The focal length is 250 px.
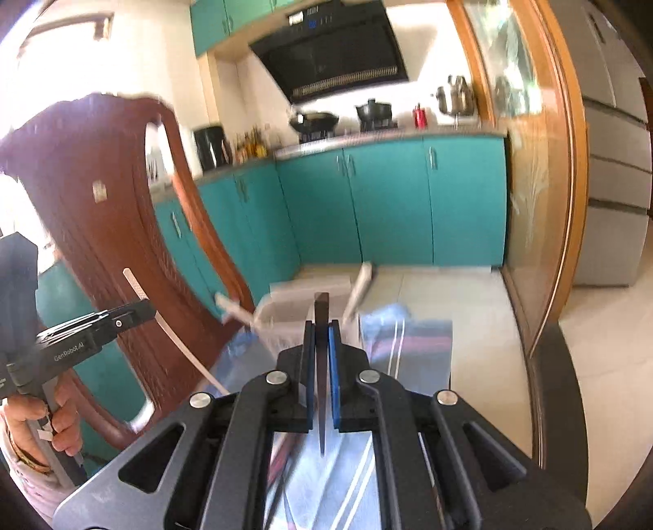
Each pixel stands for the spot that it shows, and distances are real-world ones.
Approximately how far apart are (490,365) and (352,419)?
0.984 meters

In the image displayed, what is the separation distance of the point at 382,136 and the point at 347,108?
2.047 feet

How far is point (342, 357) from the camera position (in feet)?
0.313

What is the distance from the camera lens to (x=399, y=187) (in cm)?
120.6

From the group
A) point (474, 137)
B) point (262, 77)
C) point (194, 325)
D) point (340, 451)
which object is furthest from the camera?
point (262, 77)

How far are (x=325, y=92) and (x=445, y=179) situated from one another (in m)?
1.050

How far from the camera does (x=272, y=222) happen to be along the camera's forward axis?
4.552ft

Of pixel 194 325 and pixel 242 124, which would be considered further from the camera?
pixel 242 124

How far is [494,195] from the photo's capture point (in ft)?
3.323

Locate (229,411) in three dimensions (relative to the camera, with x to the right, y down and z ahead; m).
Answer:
(-0.030, 0.047, 0.067)

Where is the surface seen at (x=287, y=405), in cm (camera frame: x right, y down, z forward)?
(-1.1, 4.6, 7.2)

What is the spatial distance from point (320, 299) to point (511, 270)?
1332 millimetres

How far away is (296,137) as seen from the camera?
1.757 metres

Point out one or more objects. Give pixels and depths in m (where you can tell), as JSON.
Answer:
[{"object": "shiny table", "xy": [425, 347], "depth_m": 0.382}, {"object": "blurred clear container", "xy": [302, 310]}, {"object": "dark brown chopstick", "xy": [322, 310], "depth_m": 0.125}]

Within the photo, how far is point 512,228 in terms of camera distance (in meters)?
1.004

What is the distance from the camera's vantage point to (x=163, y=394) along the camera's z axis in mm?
293

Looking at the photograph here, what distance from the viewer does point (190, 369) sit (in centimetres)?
35.5

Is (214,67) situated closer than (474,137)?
No
